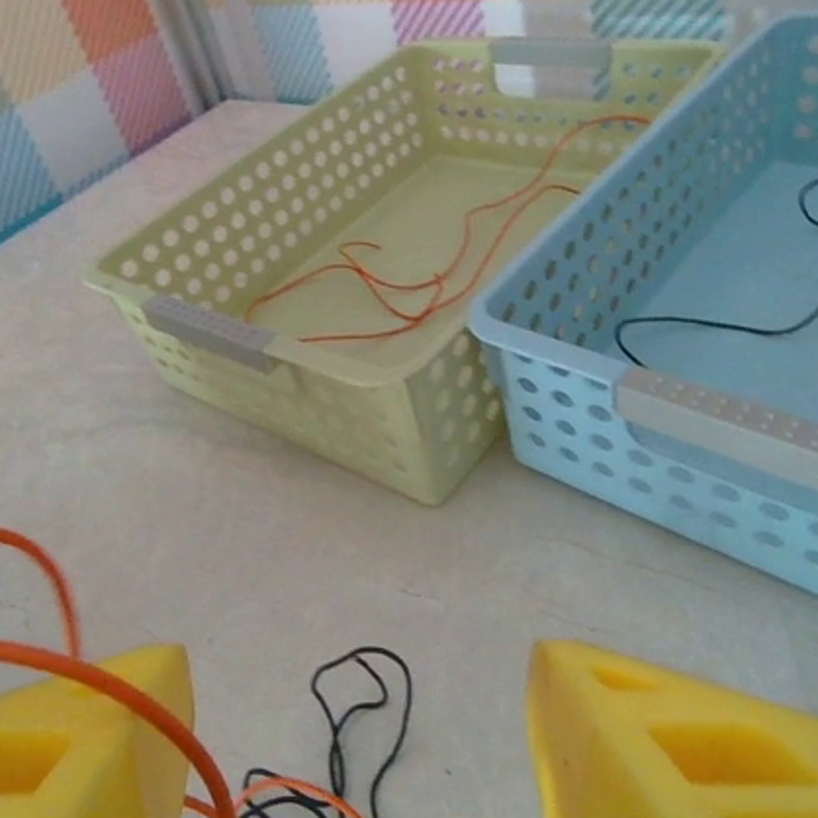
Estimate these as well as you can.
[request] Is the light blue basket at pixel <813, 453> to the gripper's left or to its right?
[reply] Hmm, right.
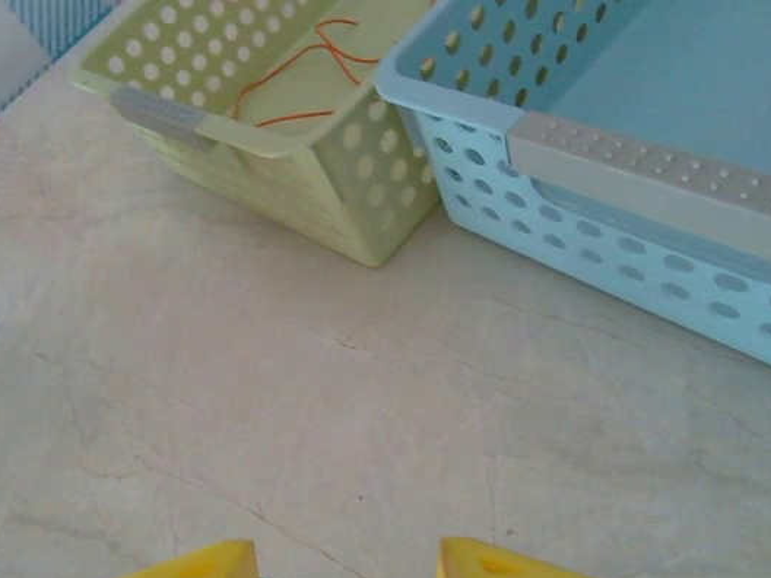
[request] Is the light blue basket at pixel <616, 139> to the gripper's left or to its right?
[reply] Hmm, right.
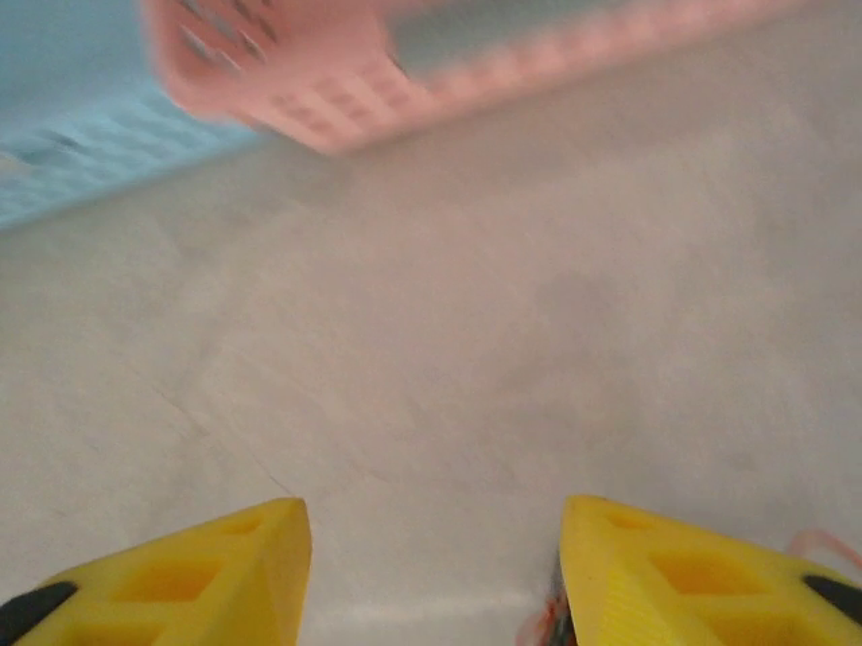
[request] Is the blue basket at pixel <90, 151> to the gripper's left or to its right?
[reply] Hmm, left.
